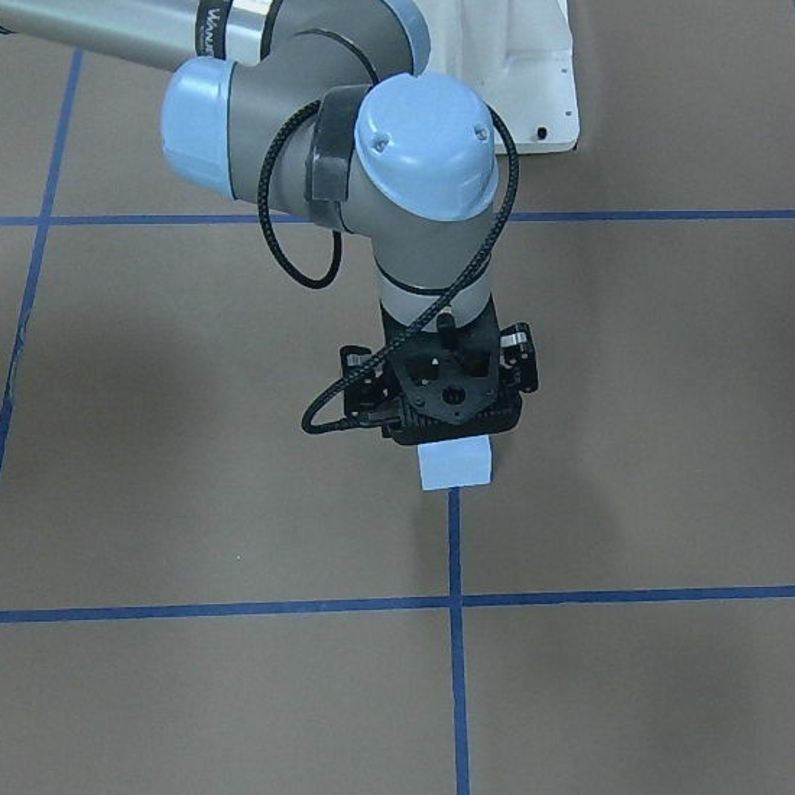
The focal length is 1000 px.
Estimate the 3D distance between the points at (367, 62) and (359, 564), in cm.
40.0
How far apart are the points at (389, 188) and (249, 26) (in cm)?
21.1
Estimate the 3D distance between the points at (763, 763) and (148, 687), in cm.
49.2
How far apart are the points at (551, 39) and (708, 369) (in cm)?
41.3
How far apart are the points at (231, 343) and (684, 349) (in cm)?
42.4
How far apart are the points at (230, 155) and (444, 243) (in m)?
0.129
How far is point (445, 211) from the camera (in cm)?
55.0
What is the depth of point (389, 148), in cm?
52.8
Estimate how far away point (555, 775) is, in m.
0.781
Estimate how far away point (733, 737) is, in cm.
80.1
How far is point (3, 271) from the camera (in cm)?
94.6
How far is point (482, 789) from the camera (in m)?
0.775
